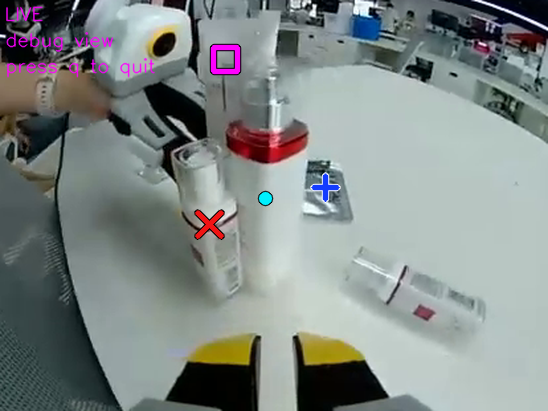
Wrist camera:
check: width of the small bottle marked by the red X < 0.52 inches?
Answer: No
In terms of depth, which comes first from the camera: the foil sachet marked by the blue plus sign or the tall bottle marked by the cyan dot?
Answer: The tall bottle
